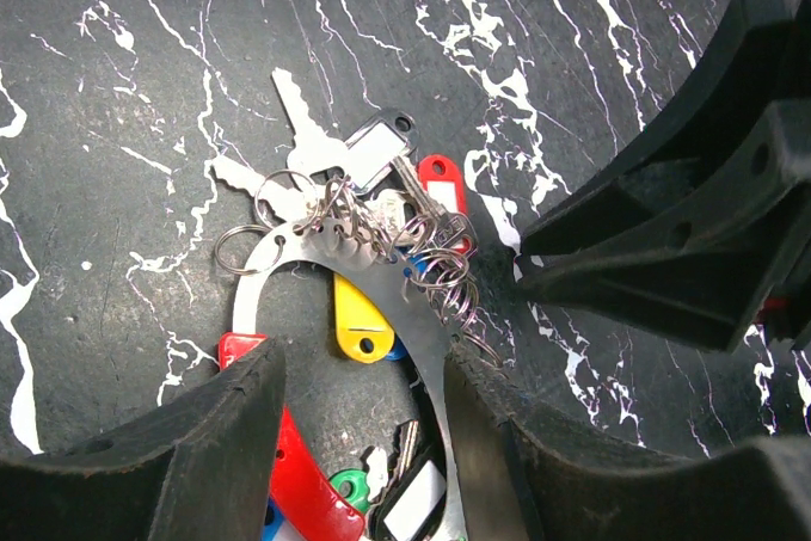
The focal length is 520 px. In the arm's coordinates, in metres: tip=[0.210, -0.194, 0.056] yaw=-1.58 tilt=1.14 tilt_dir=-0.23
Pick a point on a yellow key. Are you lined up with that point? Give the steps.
Yellow key: pixel (363, 329)
Spot straight below the gripper: (313, 363)
Gap right in the image ≈ 0.016 m
Gap up in the image ≈ 0.012 m
Image right, in the arm's axes = (cos(yaw), sin(yaw)) = (cos(-1.58), sin(-1.58)) = (-0.009, -1.000)
Image up, in the arm's axes = (-sin(yaw), cos(yaw)) = (1.000, -0.009)
Move = gap right × image right + gap up × image up = 0.016 × (-0.009, -1.000) + 0.012 × (1.000, -0.009) = (0.012, -0.016) m
Target = tip + move = (0.210, -0.194) + (0.012, -0.016) = (0.222, -0.210) m
Length of the move = √(0.012² + (-0.016)²) = 0.02000 m
Lined up (within 0.02 m)? 0.02000 ≥ 0.02, so no
